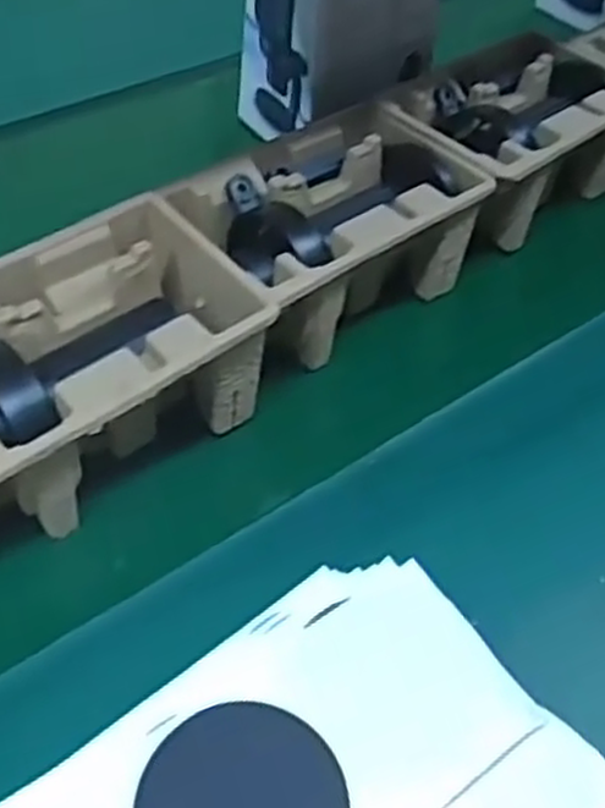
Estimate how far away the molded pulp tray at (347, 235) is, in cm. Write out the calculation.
Endpoints: (162, 193), (493, 182)
True size ≈ 25.2 cm
Size in the image = √((493 - 162)² + (193 - 182)²) = 331 px
Focal length ≈ 930 px
Distance from the camera = focal length · true size / size in the image = 930 · 25.2 / 331 = 70.8 cm
